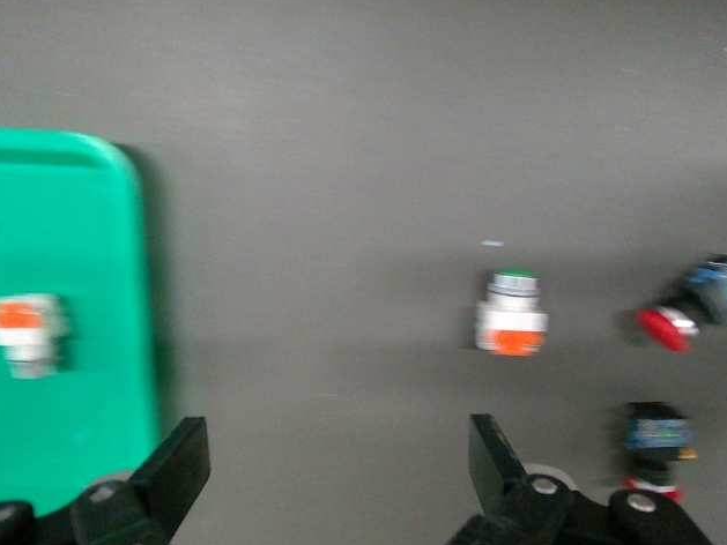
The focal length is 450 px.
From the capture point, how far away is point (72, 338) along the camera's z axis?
1.226 ft

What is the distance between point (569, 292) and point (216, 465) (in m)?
0.34

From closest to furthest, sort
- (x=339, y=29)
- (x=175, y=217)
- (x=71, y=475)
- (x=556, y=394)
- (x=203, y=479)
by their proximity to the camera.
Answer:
(x=203, y=479) < (x=339, y=29) < (x=175, y=217) < (x=556, y=394) < (x=71, y=475)

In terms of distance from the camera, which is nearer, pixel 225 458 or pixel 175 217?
pixel 175 217

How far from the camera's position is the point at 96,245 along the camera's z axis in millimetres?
354

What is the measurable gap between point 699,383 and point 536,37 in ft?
1.01

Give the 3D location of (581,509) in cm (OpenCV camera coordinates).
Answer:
(5.0, 5.5, 10.1)

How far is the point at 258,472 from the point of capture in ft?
1.31

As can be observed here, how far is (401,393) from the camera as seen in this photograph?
377 millimetres

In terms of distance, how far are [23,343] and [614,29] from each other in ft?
1.61

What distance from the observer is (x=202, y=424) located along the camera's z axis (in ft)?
0.48

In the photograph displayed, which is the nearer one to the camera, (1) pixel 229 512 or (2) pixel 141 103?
(2) pixel 141 103

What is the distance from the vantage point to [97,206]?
1.139ft

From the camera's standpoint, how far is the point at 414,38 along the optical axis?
1.031ft

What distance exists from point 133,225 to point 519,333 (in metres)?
0.29

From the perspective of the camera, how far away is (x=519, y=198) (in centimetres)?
33.7

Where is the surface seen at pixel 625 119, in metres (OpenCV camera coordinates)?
(0.191, -0.111, 0.321)

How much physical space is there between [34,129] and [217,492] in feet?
1.10

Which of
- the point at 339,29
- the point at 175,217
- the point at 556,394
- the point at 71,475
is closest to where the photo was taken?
the point at 339,29

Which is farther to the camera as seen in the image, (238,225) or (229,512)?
(229,512)

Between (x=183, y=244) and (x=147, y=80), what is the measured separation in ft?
0.40

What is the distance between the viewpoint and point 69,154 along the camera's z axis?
326 mm

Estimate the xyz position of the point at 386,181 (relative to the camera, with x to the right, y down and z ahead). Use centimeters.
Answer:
(1.8, -6.8, 33.7)
